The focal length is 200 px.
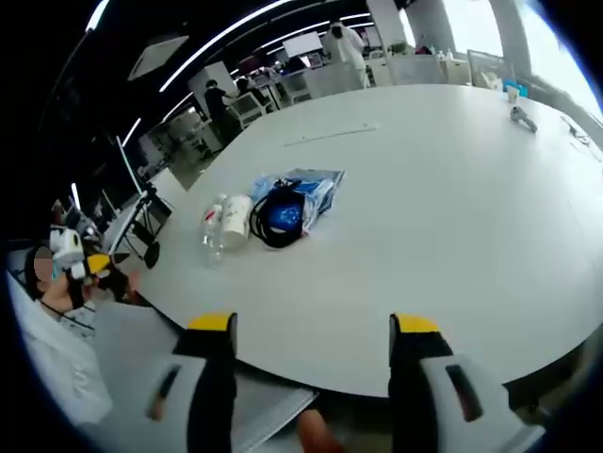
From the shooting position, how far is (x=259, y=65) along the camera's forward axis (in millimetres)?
2539

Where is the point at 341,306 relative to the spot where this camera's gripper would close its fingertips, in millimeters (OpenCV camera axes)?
(26, 37, 95)

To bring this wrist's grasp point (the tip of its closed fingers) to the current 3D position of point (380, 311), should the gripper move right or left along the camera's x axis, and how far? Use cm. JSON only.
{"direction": "right", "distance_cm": 6.8}

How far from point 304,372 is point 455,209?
11.91 inches

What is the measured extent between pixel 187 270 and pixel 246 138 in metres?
0.731

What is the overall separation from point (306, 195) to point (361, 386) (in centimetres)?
26.7

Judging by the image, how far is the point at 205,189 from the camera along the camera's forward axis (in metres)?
0.627

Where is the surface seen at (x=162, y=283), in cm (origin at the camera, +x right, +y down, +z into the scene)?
(-37.1, 13.6, 38.1)

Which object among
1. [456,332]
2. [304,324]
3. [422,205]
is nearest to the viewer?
[456,332]

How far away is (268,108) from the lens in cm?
264.2

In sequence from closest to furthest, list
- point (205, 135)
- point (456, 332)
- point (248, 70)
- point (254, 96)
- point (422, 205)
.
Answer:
1. point (456, 332)
2. point (422, 205)
3. point (254, 96)
4. point (248, 70)
5. point (205, 135)

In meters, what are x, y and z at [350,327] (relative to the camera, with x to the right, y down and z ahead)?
(0.045, 0.112, 0.202)

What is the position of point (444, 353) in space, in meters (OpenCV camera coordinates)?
(0.055, 0.051, 0.055)

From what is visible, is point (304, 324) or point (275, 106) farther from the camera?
point (275, 106)

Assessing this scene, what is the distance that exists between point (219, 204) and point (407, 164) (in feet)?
1.375

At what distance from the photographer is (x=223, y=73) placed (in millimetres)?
4137

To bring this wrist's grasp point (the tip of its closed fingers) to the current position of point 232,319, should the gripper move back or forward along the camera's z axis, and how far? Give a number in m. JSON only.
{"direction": "back", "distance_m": 0.033}

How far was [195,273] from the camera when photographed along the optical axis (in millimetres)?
357

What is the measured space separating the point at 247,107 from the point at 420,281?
10.300 feet

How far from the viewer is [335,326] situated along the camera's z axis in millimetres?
209

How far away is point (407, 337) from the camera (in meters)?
0.076

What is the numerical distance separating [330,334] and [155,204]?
0.870 m

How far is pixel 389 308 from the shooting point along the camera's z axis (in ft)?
0.654

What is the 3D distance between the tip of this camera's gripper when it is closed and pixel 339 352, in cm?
10.2

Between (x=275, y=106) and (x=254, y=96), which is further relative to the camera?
(x=275, y=106)

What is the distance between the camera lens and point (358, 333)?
194mm

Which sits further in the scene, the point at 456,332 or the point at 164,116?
the point at 164,116
